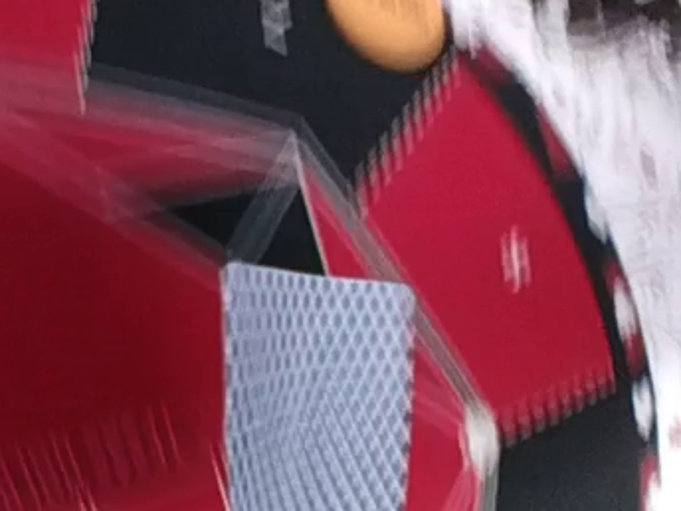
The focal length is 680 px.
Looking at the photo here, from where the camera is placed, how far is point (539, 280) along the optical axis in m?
0.241

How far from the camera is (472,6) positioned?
10.06 inches

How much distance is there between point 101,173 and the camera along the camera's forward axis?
0.559ft

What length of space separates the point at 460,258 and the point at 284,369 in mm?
120

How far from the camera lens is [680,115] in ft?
1.052

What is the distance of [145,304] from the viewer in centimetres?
17.0

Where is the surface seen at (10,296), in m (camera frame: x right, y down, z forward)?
(-0.081, 0.009, 0.153)

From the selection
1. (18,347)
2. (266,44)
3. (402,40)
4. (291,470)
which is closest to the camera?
(291,470)

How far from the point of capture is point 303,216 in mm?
198

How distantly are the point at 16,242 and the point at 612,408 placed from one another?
0.222 m

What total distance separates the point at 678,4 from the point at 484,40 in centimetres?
14.0

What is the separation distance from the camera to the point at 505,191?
0.788ft

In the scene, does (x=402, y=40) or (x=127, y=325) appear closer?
(x=127, y=325)

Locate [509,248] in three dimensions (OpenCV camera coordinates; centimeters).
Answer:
(6.0, -0.3, 23.6)

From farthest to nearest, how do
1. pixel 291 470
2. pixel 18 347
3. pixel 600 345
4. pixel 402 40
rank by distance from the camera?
pixel 600 345
pixel 402 40
pixel 18 347
pixel 291 470

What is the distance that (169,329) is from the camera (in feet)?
0.563

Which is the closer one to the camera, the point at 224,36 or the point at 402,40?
the point at 224,36

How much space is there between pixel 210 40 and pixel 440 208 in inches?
3.59

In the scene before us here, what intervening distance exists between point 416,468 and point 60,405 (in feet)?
0.356

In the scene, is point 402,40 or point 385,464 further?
point 402,40

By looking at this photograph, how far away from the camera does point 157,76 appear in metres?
0.183

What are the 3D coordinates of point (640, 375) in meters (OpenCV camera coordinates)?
(0.127, 0.047, 0.263)

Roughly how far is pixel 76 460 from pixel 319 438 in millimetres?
77
